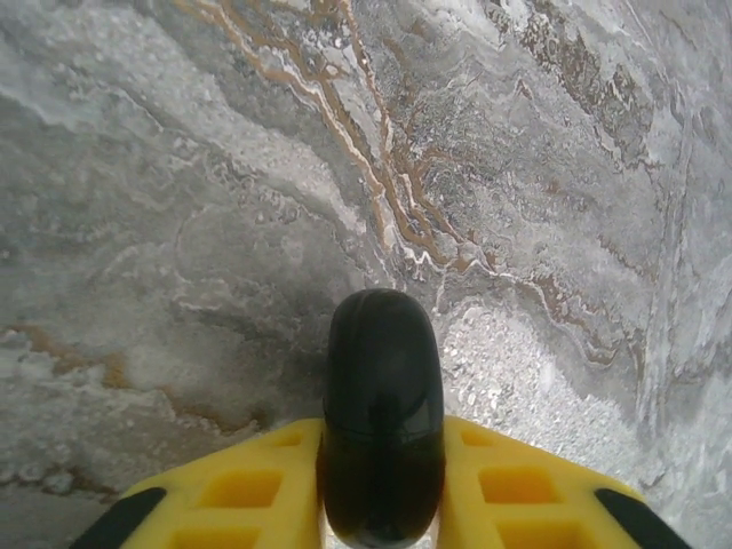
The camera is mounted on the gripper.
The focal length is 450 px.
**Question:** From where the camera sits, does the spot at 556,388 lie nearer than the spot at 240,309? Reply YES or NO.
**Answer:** NO

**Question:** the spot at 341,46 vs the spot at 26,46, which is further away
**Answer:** It's the spot at 341,46.

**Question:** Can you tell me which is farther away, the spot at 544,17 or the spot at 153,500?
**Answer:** The farther one is the spot at 544,17.

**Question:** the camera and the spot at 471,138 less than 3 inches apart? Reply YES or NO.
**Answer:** NO

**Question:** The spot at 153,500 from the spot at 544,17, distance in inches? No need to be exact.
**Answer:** The distance is about 7 inches.

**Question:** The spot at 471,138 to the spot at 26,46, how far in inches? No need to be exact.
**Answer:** Best guess: 4 inches.

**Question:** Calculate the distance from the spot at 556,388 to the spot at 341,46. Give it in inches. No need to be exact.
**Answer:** I get 6 inches.

